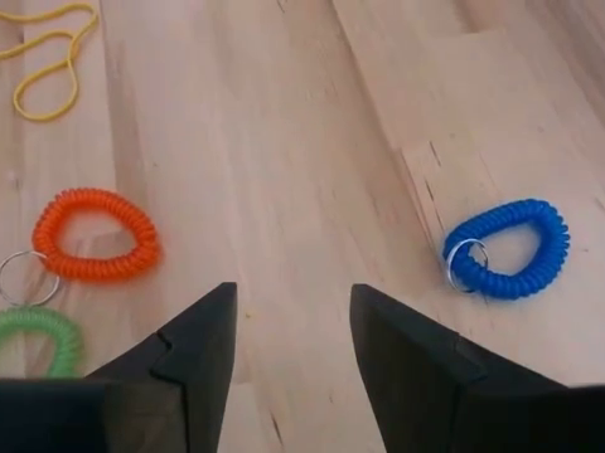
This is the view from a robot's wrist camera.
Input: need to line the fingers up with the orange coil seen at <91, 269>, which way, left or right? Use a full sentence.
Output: With the gripper as reference, the orange coil seen at <91, 269> sits to the left.
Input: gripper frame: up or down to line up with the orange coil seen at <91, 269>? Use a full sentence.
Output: In the end effector's frame, pointing straight at the orange coil seen at <91, 269> requires the gripper to move down.
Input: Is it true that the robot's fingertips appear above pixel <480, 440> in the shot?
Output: Yes.
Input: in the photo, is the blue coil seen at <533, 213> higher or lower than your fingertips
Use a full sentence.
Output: In the photo, the blue coil seen at <533, 213> appears higher than the fingertips.
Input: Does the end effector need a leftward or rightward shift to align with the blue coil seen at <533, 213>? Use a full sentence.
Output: Compared with the jaws, the blue coil seen at <533, 213> is off to the right.
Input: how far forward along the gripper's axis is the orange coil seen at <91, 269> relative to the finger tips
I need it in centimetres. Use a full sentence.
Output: The axial distance from the jaws to the orange coil seen at <91, 269> is 6.3 cm.
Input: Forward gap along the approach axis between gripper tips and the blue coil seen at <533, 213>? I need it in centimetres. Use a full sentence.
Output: Looking down the gripper's axis, the fingertips are behind the blue coil seen at <533, 213> by 7.9 cm.
